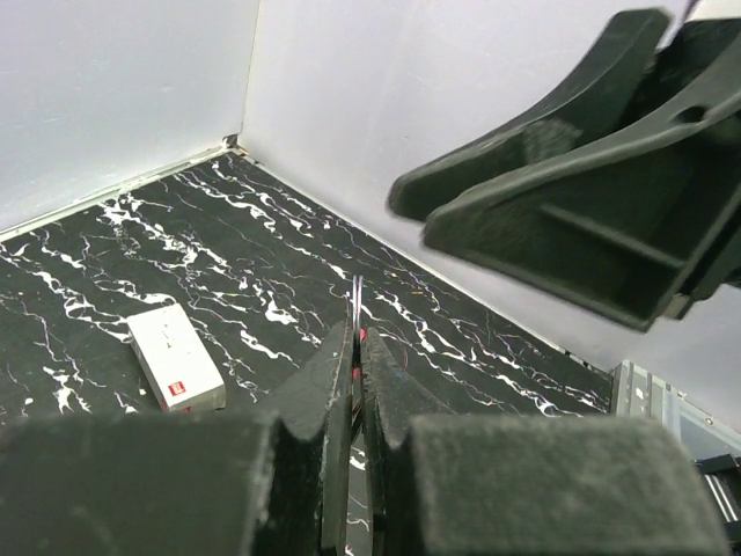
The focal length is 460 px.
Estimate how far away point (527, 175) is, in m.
0.133
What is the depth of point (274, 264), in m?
0.608
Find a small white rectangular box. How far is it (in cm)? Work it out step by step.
Position in the image: (183, 377)
Endpoints: (147, 375), (204, 348)
Apparent size = sqrt((204 - 147)^2 + (375 - 348)^2) = 63 px
Actual size ≈ 5.6 cm
Distance = focal length * actual size / apparent size = 460 * 5.6 / 63 = 40.9 cm
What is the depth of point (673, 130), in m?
0.125
